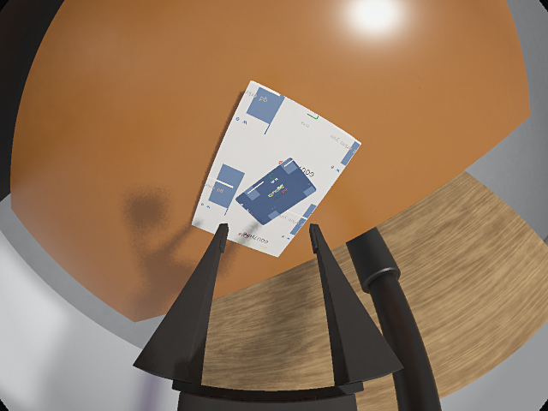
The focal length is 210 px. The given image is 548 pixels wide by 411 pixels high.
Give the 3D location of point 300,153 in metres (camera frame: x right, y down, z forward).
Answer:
(0.029, -0.057, 0.223)

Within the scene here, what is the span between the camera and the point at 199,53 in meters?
0.175

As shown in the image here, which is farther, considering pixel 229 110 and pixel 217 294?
pixel 217 294

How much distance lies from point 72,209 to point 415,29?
0.642m

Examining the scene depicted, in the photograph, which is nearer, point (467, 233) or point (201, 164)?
point (201, 164)

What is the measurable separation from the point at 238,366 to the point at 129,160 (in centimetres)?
75.0

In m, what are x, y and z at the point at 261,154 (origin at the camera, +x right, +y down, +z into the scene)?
(-0.014, -0.056, 0.223)

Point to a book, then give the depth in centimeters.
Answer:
(259, 152), 22.2 centimeters

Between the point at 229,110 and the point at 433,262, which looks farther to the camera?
the point at 433,262

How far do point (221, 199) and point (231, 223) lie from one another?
0.038 meters

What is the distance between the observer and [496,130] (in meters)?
0.203

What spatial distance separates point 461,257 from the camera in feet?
1.375

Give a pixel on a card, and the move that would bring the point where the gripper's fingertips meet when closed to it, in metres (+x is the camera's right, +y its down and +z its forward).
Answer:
(276, 192), offset (0.008, -0.034, 0.075)

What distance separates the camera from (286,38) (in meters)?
0.171

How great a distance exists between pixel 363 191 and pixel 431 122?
145 mm

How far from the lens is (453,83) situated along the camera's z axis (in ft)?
0.582

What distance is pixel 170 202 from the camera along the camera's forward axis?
11.07 inches

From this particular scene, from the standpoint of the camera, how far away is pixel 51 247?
1.179 feet

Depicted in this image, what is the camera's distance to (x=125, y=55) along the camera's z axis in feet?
0.531
